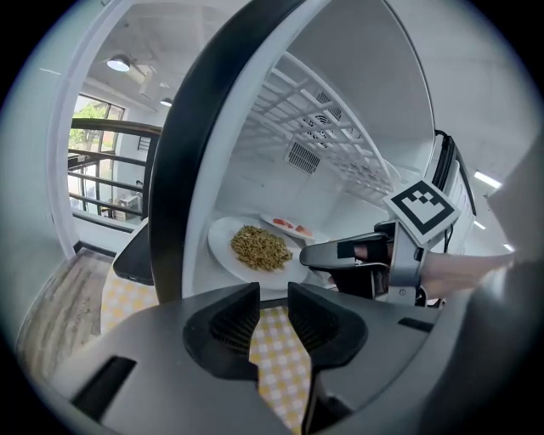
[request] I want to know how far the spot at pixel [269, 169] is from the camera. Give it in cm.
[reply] In this image, the depth of the spot at pixel [269, 169] is roughly 27.2 cm.
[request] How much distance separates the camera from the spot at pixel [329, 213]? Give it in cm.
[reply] The spot at pixel [329, 213] has a depth from the camera of 39.9 cm.
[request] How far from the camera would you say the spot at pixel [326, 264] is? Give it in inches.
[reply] The spot at pixel [326, 264] has a depth from the camera of 5.4 in.
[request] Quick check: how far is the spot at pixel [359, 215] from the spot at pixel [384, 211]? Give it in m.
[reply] In the real scene, the spot at pixel [359, 215] and the spot at pixel [384, 211] are separated by 0.067 m, point to point.
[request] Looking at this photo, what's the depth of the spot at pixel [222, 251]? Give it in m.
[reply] The spot at pixel [222, 251] lies at roughly 0.142 m from the camera.
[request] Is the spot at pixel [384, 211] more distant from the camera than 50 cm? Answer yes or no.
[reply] No
